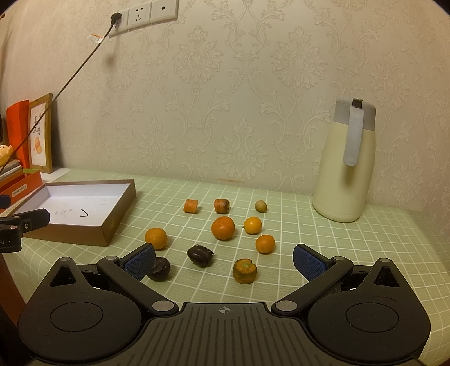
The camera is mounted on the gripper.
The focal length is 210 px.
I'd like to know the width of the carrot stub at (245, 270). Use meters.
Around 0.036 meters.

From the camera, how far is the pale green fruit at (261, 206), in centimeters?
Around 46.2 centimeters.

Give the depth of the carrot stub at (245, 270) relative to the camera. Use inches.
Around 11.2 inches.

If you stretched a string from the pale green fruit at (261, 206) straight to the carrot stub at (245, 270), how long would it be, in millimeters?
Around 202 millimeters.

